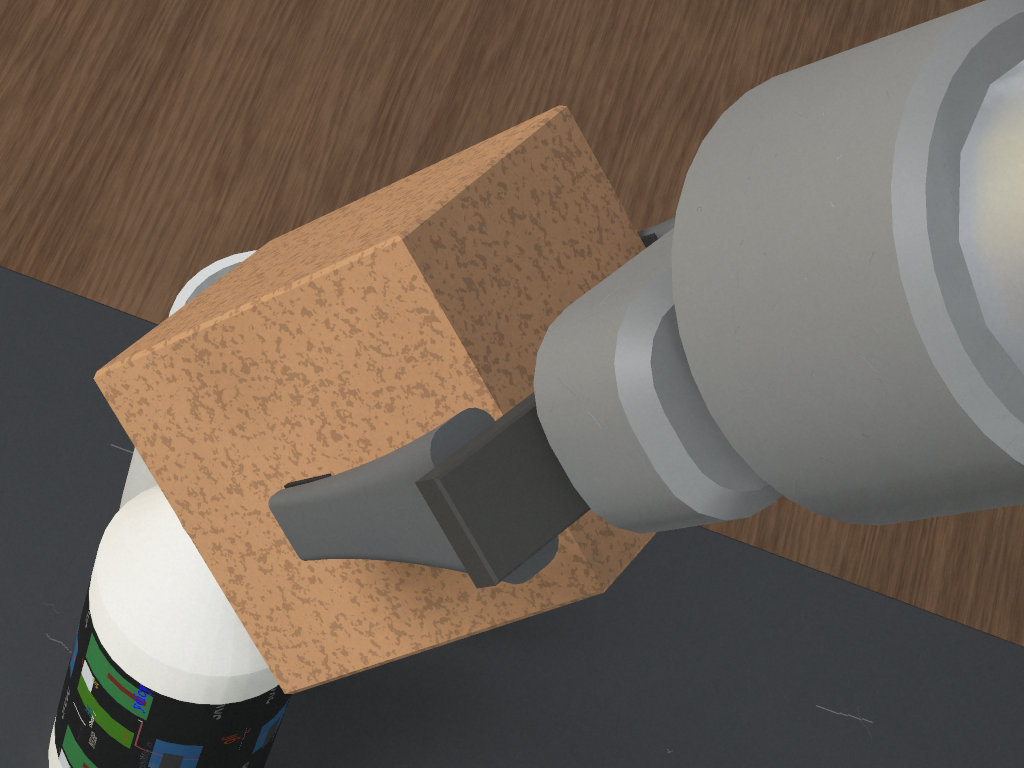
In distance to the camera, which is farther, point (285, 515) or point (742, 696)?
point (742, 696)

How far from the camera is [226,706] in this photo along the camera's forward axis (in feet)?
2.42

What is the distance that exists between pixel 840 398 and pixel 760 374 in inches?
0.54

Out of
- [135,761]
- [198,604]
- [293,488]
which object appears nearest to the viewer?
[293,488]

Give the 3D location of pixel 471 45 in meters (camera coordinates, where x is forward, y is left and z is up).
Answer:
(2.159, 0.031, 0.260)

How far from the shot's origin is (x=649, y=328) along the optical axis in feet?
1.28

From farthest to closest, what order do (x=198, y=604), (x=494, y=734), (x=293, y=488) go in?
(x=494, y=734)
(x=198, y=604)
(x=293, y=488)

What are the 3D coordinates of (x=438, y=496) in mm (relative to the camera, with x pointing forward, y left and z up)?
(399, 10, -16)

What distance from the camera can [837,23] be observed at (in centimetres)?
227.7

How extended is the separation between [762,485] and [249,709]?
14.63 inches

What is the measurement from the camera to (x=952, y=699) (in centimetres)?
90.7

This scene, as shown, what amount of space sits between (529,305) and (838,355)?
0.11m

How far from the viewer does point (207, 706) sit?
736 millimetres

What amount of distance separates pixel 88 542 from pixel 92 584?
4.79 inches

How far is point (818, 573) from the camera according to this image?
3.028 feet

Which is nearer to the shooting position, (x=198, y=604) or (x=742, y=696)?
(x=198, y=604)

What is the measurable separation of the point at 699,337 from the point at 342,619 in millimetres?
131

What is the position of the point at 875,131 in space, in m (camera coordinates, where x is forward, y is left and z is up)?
(0.357, -0.046, 0.032)

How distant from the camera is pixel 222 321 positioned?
1.558 ft

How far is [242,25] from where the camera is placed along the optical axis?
2111 millimetres

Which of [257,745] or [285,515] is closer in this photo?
[285,515]

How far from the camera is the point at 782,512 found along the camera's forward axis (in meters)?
1.97

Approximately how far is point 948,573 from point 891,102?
1649mm
